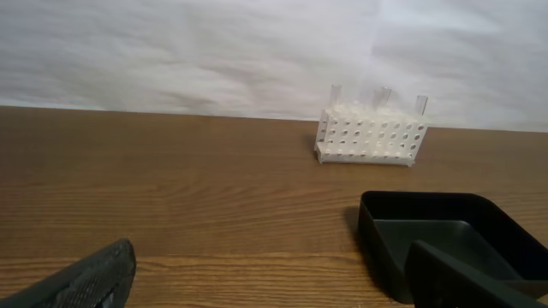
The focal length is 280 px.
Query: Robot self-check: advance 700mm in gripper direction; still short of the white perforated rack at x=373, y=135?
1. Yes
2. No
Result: 2. No
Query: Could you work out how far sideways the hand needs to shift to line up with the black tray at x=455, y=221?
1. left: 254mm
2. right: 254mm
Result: 2. right: 254mm
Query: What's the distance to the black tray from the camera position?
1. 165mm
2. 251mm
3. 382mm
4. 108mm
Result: 3. 382mm
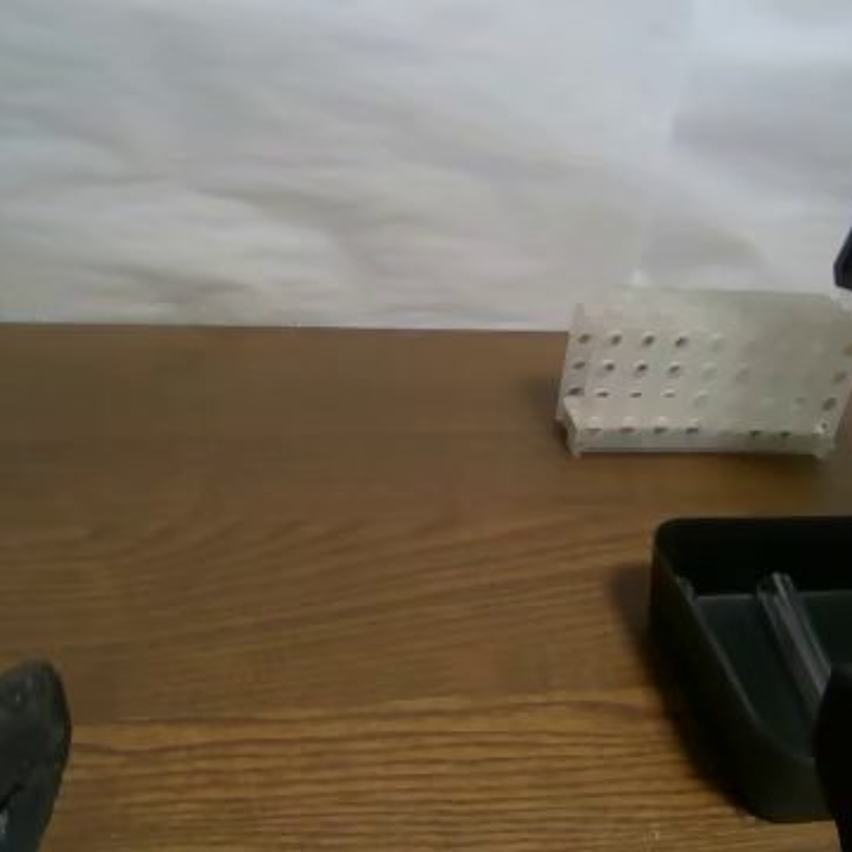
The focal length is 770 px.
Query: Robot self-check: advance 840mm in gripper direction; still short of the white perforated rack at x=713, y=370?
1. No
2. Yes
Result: 1. No
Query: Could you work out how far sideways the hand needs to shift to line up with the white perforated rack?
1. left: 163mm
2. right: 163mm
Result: 2. right: 163mm
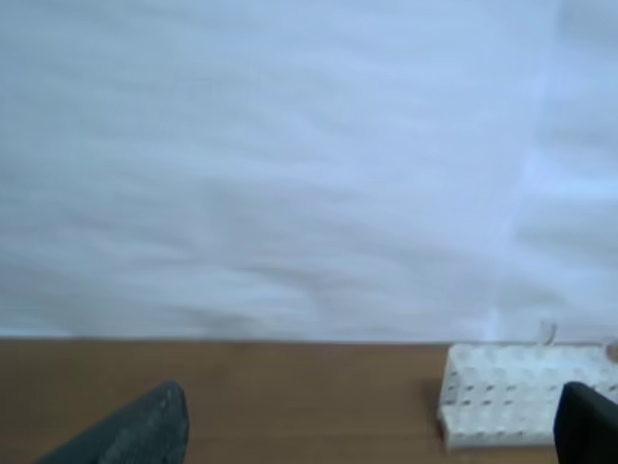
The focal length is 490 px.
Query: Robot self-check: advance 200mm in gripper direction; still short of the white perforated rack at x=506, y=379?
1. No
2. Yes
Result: 2. Yes
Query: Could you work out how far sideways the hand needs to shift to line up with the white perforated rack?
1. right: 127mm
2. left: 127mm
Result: 1. right: 127mm
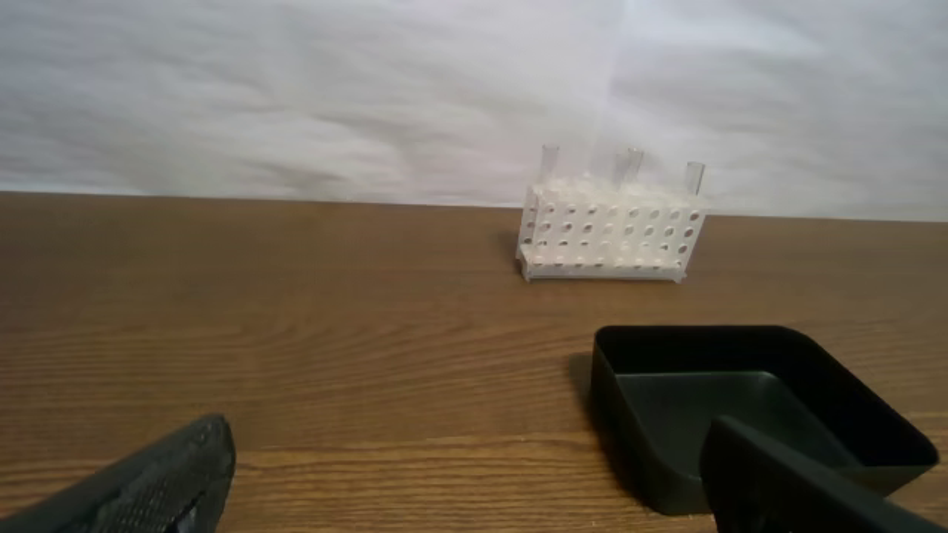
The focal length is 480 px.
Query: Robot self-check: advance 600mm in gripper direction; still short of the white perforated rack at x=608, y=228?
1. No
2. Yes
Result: 1. No
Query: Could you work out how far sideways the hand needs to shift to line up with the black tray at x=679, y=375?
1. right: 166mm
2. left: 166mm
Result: 1. right: 166mm
